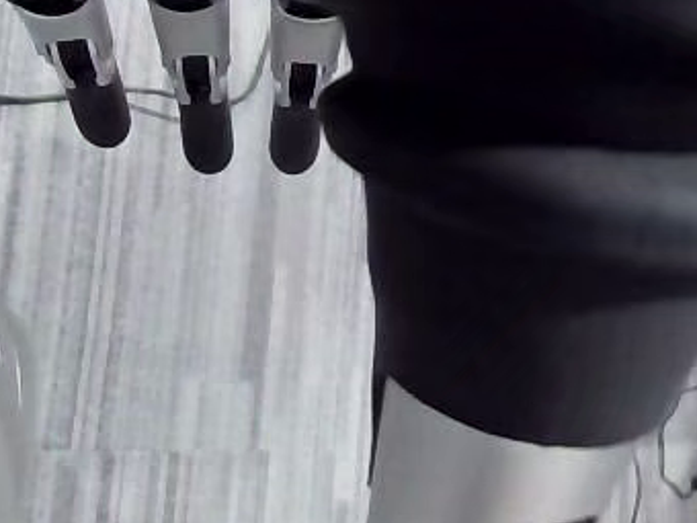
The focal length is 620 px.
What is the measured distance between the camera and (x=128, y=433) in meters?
0.629

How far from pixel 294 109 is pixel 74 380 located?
0.536 meters

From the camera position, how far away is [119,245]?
2.073ft

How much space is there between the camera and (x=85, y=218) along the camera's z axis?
61.3 centimetres

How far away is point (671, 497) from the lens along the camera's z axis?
1.191m

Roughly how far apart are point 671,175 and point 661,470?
4.275 feet

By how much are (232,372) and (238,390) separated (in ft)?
0.074

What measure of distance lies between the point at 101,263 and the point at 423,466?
0.605 m

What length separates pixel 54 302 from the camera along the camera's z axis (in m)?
0.593

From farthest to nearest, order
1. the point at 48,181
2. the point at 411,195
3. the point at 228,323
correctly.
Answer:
the point at 228,323 > the point at 48,181 > the point at 411,195

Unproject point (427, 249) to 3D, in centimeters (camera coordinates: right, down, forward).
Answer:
(0.8, -0.1, 6.3)

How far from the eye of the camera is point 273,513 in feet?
2.371

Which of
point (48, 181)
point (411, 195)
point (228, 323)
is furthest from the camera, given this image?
point (228, 323)

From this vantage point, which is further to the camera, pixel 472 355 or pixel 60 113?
pixel 60 113

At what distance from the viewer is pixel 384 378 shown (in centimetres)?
7.7

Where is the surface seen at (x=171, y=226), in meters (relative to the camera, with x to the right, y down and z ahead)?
(-0.195, -0.038, 0.664)

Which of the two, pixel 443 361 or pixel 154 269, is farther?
pixel 154 269

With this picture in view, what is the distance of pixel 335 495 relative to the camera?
771 millimetres

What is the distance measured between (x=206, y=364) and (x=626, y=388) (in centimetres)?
65.1

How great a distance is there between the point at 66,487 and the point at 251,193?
364mm

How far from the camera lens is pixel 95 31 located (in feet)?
0.432

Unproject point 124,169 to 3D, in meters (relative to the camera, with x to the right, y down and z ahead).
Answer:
(-0.238, -0.097, 0.638)

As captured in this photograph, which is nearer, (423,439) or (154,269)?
(423,439)
